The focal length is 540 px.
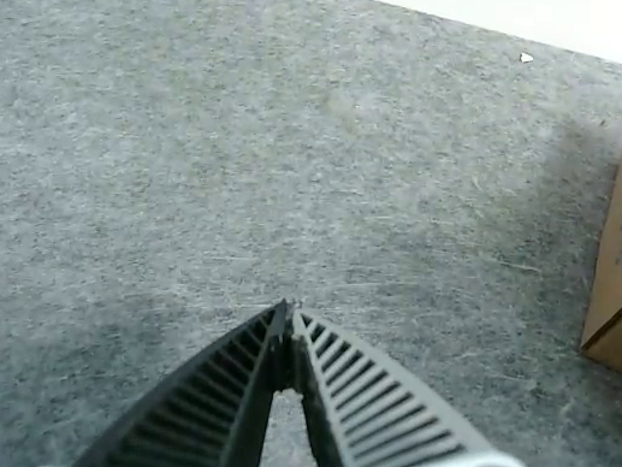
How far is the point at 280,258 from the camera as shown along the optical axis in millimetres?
242

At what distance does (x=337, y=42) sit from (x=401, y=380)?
0.316 metres

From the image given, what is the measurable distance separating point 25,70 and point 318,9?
0.203m

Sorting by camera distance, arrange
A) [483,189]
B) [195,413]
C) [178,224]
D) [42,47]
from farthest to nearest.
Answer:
[42,47], [483,189], [178,224], [195,413]

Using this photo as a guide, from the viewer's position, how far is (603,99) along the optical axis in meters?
0.368

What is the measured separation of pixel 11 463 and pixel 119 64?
23.1 centimetres

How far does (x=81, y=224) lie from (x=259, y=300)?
88 millimetres

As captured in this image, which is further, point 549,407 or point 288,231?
point 288,231

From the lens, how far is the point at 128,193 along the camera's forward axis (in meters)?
0.259

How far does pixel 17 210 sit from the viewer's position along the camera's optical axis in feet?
0.802

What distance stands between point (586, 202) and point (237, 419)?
0.262 m

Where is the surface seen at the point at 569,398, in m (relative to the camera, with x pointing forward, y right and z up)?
(0.213, 0.102, -0.065)

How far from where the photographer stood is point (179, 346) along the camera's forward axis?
0.686ft

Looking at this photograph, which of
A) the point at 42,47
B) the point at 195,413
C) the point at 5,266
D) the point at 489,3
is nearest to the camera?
the point at 195,413

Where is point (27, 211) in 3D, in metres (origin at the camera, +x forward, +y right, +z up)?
(0.245, -0.126, 0.010)

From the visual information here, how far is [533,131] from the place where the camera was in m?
0.331

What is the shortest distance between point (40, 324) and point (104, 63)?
0.587ft

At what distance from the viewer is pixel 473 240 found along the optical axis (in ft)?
0.867

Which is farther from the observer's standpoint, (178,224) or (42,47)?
(42,47)

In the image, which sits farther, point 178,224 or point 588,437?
point 178,224

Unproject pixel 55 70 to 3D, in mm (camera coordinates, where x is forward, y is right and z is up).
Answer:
(315, -145, 93)

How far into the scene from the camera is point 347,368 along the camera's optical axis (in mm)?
105

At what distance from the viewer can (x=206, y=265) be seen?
236 mm
